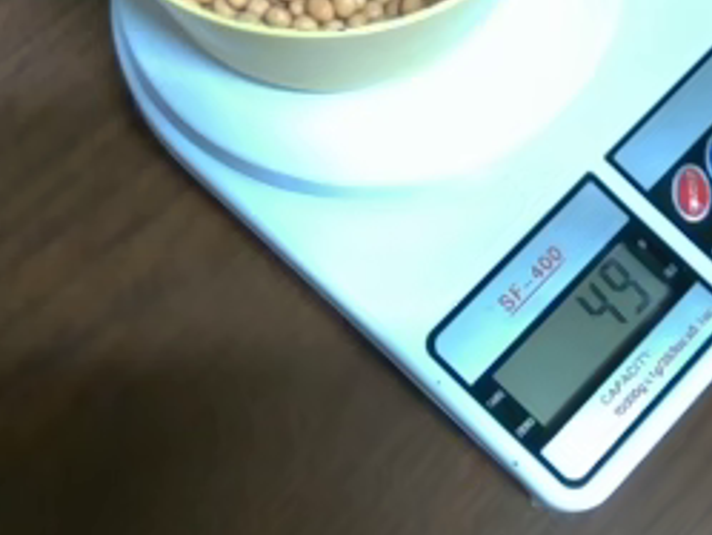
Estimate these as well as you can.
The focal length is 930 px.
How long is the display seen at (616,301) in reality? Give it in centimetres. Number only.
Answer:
5.2
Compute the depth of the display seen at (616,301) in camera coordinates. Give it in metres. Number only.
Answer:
0.248
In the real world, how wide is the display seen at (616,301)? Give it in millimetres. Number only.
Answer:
19
